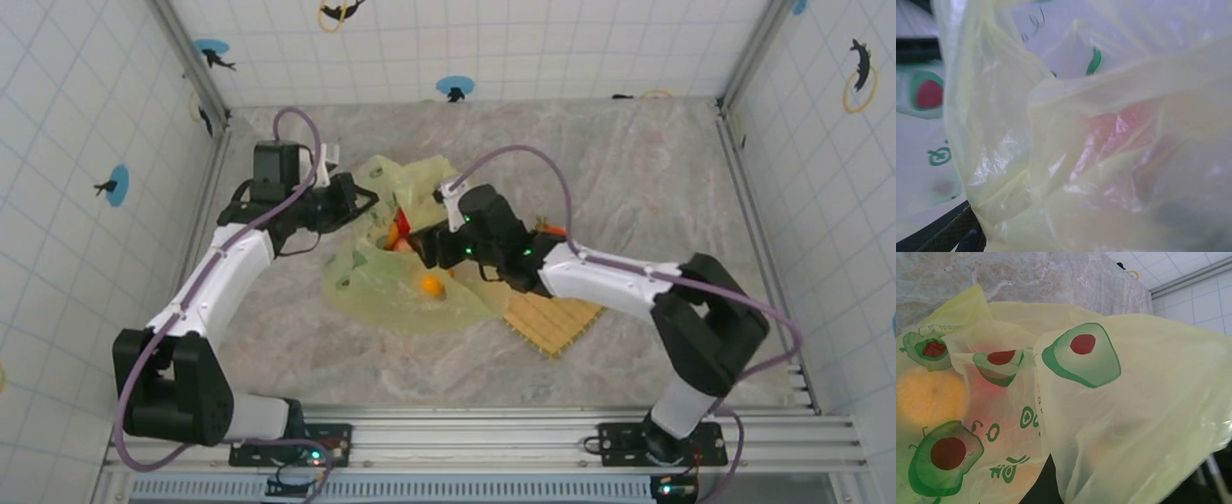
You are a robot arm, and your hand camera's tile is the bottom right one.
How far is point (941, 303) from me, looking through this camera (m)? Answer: That's 0.244 metres.
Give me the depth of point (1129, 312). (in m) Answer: The camera is 0.611 metres from point (1129, 312).
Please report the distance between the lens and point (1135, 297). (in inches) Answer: I'd estimate 26.0 inches.
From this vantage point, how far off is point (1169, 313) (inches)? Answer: Estimated at 30.5 inches.
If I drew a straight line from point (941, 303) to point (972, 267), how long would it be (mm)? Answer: 74 millimetres
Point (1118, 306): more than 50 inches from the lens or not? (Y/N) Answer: N.
